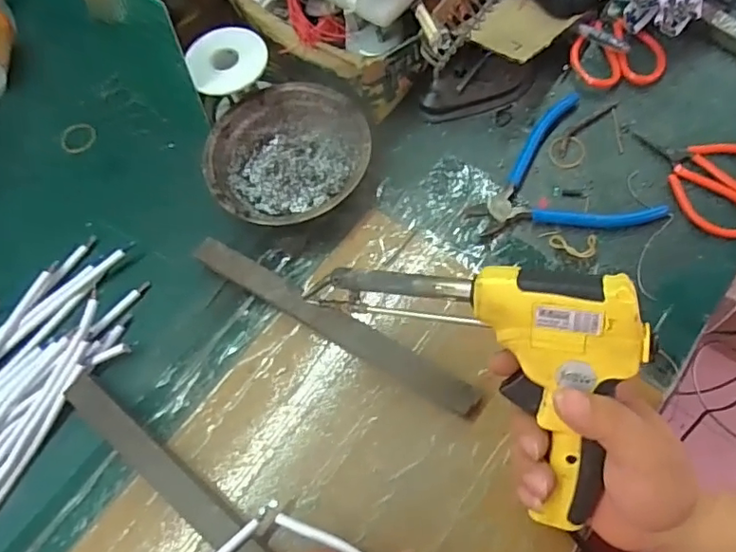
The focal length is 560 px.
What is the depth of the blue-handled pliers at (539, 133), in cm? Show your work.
Opposite edges: (465, 214), (669, 209)
Real size across the view ≈ 16.3 cm
Size in pixels = sqrt((669 - 465)^2 + (214 - 209)^2) = 204 px
Depth = focal length * real size / size in pixels = 560 * 16.3 / 204 = 44.7 cm
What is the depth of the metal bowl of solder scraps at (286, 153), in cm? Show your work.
Opposite edges: (202, 153), (370, 153)
Real size across the view ≈ 13.6 cm
Size in pixels = 370 - 202 = 168 px
Depth = focal length * real size / size in pixels = 560 * 13.6 / 168 = 45.3 cm
